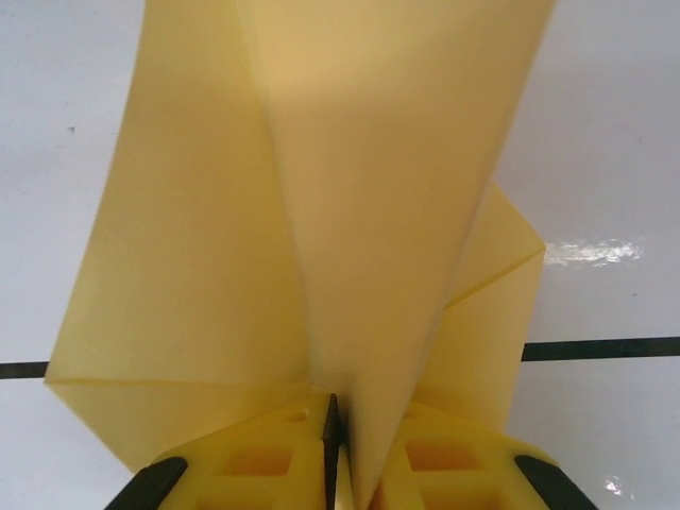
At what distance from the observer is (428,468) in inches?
2.82

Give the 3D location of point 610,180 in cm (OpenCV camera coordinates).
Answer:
(5.6, -1.6, 8.6)

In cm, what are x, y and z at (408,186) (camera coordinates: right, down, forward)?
(1.5, -1.6, 9.0)

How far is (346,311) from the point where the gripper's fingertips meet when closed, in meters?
0.023

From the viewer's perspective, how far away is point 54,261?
101 mm

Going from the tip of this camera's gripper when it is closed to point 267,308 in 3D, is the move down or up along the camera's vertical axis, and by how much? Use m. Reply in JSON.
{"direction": "up", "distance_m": 0.023}

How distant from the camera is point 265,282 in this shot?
0.315ft

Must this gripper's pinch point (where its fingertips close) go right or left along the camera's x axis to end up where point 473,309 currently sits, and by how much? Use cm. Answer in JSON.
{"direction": "right", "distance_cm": 2.6}

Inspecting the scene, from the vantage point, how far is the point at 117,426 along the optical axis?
4.00 inches

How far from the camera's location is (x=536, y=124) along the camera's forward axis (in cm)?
8.7

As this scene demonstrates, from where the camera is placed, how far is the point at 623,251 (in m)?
0.086

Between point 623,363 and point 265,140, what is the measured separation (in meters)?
0.091

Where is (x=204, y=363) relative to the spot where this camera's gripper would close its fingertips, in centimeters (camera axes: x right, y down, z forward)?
(-3.4, -1.0, 0.5)

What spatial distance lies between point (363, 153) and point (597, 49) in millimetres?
52

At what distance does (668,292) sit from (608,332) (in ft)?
0.047

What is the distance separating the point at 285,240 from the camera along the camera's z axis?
0.096 metres

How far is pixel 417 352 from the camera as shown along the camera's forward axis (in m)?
0.091

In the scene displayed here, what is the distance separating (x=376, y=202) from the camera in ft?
0.299

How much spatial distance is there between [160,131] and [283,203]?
0.108ft

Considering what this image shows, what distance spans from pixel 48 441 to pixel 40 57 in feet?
0.307

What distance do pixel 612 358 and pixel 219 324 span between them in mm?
86

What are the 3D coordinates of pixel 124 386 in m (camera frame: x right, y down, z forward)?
(-0.052, 0.031, 0.101)
